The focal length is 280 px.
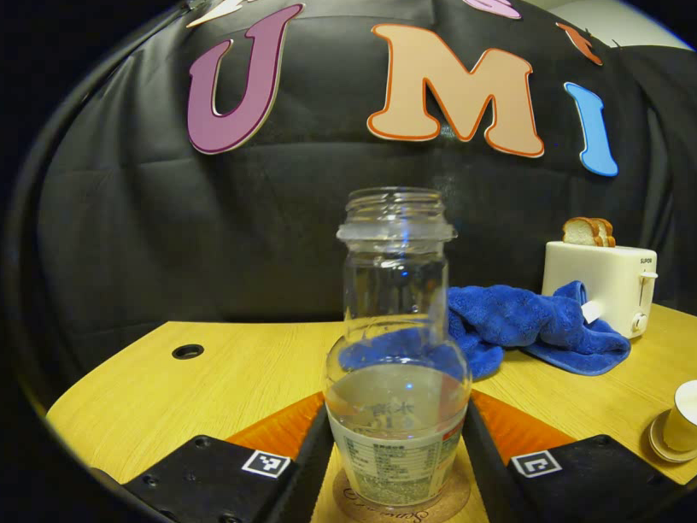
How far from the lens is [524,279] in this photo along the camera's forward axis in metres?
0.448

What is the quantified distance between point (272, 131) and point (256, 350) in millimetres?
373

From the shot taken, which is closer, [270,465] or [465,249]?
[270,465]

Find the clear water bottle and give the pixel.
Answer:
(396,366)

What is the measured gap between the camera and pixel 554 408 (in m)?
0.165

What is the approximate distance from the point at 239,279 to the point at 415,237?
0.416 m

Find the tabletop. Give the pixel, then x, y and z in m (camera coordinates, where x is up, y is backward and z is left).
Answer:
(187, 351), at (-0.146, -0.344, 0.253)

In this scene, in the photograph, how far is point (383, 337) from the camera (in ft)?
0.275

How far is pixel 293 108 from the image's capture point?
0.367m

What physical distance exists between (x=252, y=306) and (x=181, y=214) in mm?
226

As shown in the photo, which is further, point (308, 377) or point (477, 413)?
point (308, 377)

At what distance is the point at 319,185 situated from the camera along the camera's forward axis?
1.306 ft

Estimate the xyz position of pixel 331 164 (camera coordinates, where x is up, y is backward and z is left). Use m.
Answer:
(0.165, -0.390, 0.030)

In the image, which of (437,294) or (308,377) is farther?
(308,377)

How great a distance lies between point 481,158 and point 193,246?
0.517 m

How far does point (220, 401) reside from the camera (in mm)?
230

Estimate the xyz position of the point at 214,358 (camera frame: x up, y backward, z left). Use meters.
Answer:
(-0.147, -0.330, 0.195)

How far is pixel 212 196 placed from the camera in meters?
0.405

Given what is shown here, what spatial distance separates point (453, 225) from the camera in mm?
420

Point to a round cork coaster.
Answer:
(401, 507)
